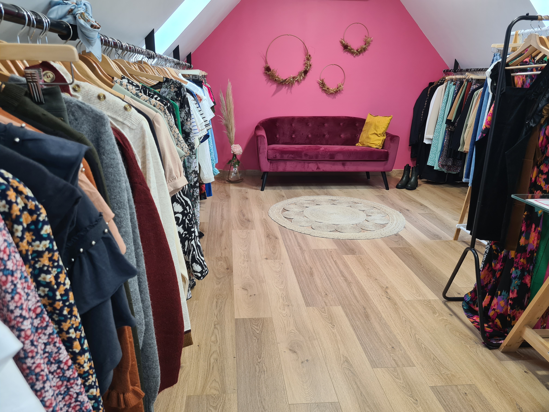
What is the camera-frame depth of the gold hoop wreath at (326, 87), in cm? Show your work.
Opposite edges: (331, 63), (331, 94)
Real size across the line of sight ≈ 36.3 cm
Apparent size = 94 − 63 = 31 px
Focal length ≈ 410 px
Distance from the camera = focal length × real size / apparent size = 410 × 36.3 / 31 = 480.1 cm
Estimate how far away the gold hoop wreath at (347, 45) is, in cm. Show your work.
Opposite edges: (364, 24), (347, 51)
Real size across the line of sight ≈ 37.1 cm
Apparent size = √((364 − 347)² + (51 − 24)²) = 32 px
Distance from the camera = focal length × real size / apparent size = 410 × 37.1 / 32 = 475.3 cm
